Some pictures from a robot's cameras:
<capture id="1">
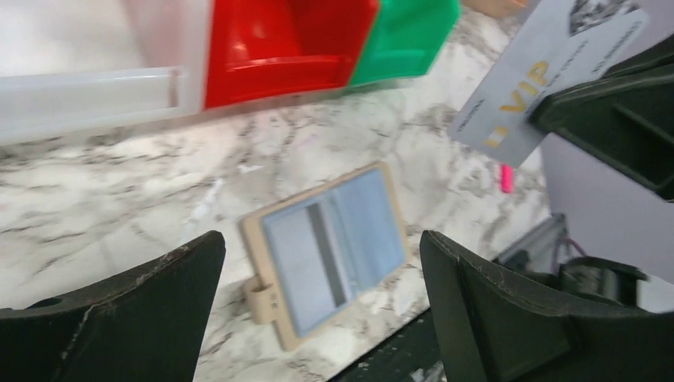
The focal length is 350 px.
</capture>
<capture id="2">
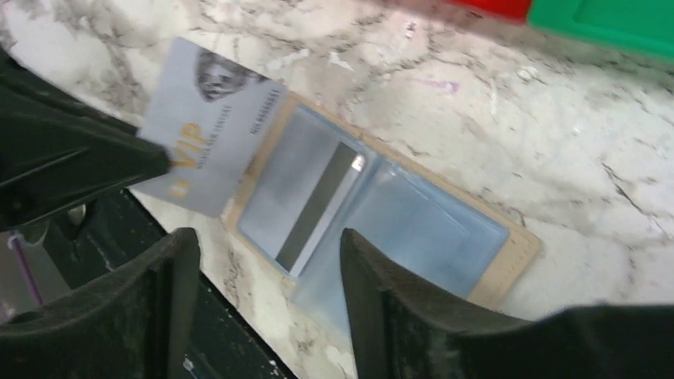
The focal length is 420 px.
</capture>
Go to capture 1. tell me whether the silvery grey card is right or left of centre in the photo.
right
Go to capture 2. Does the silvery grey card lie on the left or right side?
left
